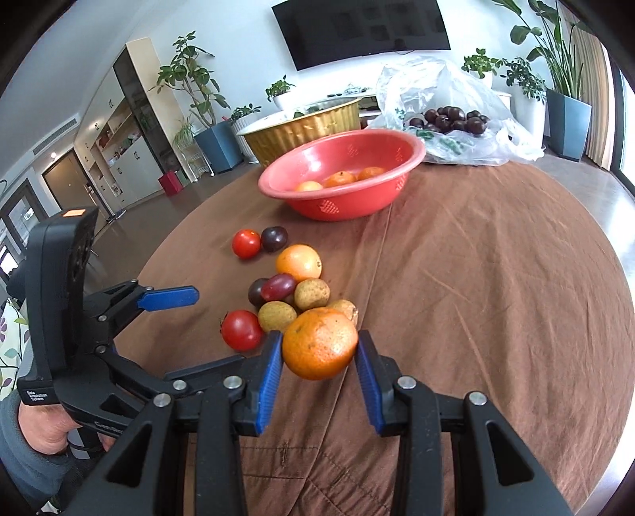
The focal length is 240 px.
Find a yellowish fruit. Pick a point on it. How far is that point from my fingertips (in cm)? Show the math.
Where the fingertips would meet: at (320, 342), depth ≈ 12.9 cm
Yellowish fruit: at (312, 293), depth ≈ 17.4 cm
Ahead = object depth - fingertip depth = 17.4 - 12.9 = 4.5 cm
Right of the fingertips ≈ -0.6 cm
Down from the fingertips ≈ -2.4 cm
Distance = √(ahead² + right² + down²) = √(4.5² + (-0.6)² + (-2.4)²) = 5.1 cm
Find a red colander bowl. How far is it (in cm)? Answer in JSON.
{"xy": [395, 151], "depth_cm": 27.6}
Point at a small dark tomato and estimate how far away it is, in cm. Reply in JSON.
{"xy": [431, 115], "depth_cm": 31.8}
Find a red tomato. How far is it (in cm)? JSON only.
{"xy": [241, 332], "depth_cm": 16.5}
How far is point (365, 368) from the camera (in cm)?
8.9
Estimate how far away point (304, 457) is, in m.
0.112
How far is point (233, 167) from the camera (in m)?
2.356
